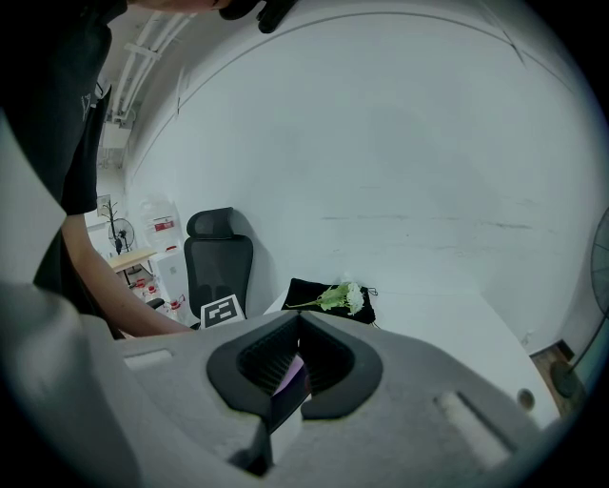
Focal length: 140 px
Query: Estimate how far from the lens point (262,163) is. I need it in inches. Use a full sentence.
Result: From where the picture was taken, point (262,163) is about 24.9 in away.
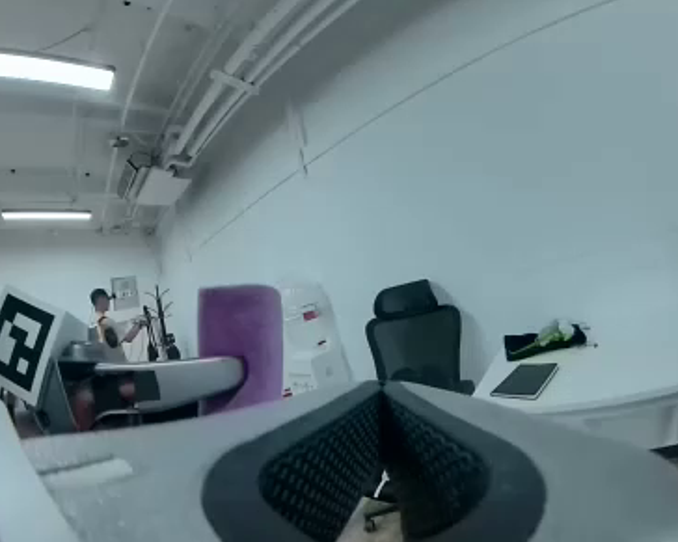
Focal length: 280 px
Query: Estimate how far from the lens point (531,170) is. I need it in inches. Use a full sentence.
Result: From where the picture was taken, point (531,170) is about 40.3 in away.
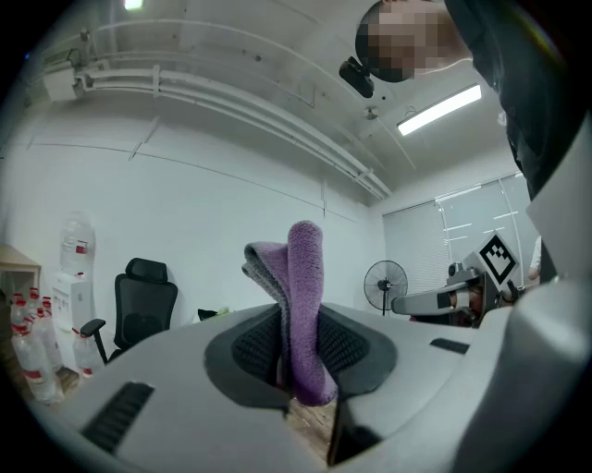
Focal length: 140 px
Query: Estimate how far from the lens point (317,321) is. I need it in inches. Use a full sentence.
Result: From where the picture was taken, point (317,321) is about 3.3 in away.
